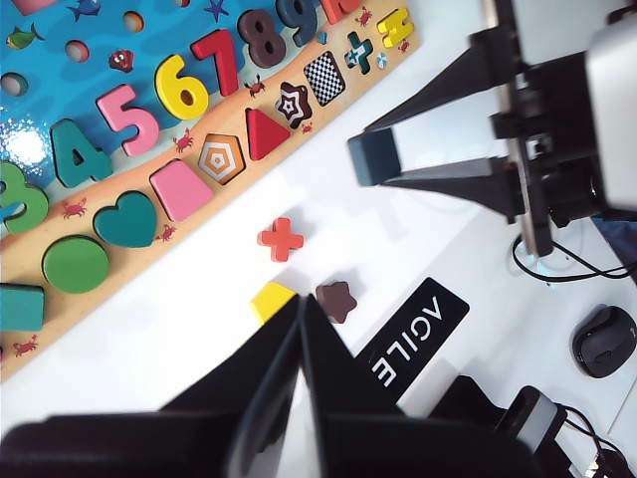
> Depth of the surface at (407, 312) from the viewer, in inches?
16.2 in
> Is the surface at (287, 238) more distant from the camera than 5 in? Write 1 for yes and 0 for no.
1
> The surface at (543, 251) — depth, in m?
0.255 m
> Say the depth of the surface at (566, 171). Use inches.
19.0 in
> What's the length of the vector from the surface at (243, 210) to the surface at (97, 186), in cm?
9.4 cm
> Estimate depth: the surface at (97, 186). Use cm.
25.6 cm
